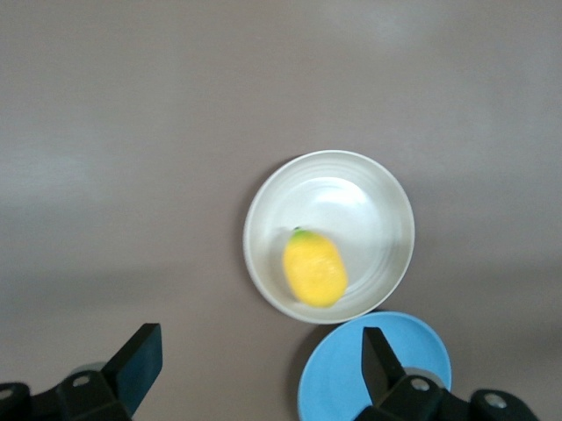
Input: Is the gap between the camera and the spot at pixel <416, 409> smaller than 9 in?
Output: yes
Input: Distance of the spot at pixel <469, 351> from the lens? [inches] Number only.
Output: 18.0
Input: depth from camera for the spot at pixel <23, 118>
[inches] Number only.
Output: 13.5
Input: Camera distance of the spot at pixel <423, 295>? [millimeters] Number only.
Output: 437
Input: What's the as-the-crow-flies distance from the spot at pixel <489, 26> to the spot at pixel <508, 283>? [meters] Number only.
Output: 0.333
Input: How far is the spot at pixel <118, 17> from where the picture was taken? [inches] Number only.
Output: 13.7
